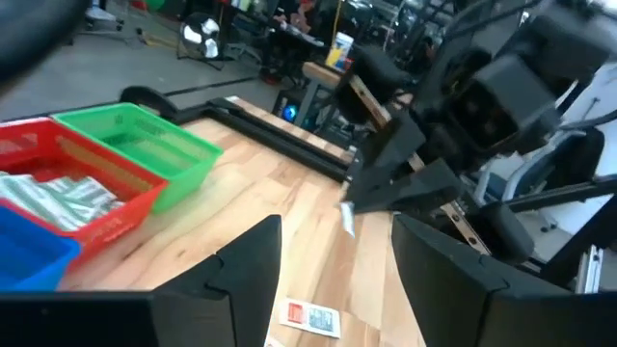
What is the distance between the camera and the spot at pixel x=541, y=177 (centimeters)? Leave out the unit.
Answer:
211.5
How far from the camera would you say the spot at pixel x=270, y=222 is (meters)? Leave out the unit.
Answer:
0.098
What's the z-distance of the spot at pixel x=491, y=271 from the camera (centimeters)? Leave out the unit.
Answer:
6.6
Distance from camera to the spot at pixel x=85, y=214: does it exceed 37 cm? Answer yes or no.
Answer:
No
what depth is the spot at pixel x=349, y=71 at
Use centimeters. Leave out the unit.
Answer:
24.3
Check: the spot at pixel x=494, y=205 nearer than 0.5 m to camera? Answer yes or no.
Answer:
Yes
